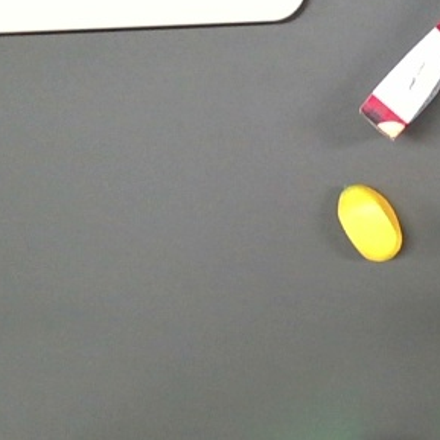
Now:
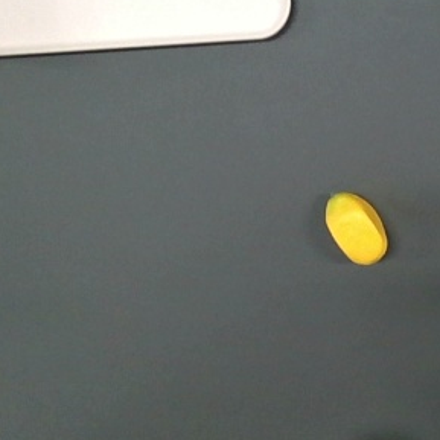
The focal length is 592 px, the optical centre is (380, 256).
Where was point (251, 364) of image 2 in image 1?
[258, 364]
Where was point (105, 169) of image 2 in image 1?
[112, 156]
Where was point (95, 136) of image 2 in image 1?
[102, 121]
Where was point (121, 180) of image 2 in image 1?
[127, 167]
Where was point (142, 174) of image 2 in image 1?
[149, 161]
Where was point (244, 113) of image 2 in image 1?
[255, 99]
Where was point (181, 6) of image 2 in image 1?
out of view
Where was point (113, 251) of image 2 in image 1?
[118, 242]
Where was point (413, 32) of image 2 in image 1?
[434, 16]
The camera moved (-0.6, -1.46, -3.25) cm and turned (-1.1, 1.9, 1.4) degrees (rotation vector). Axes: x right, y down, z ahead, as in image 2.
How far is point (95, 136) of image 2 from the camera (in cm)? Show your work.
Match in image 1: (102, 121)
Lens distortion: small
Corrected for the turn = (102, 121) rotated by (1.1, -1.9, -1.4) degrees = (73, 114)
Disparity in x = 73 − 95 = -22 px
Pixels from centre = 73 − 380 = -307 px
Depth = (focal length × move right − pixels from centre × move ahead) ÷ disparity = (592 × (-0.6) − (-307) × (-3.25)) ÷ (-22) = (-355.2 − 997.75) ÷ (-22) = -1352.95 ÷ (-22) = 61.5 cm
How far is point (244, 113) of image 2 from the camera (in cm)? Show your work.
Match in image 1: (255, 99)
Lens distortion: small
Corrected for the turn = (255, 99) rotated by (1.1, -1.9, -1.4) degrees = (230, 89)
Disparity in y = 89 − 113 = -24 px
Pixels from centre = 89 − 256 = -167 px
Depth = (focal length × move down − pixels from centre × move ahead) ÷ disparity = (592 × (-1.46) − (-167) × (-3.25)) ÷ (-24) = (-864.32 − 542.75) ÷ (-24) = -1407.07 ÷ (-24) = 58.6 cm
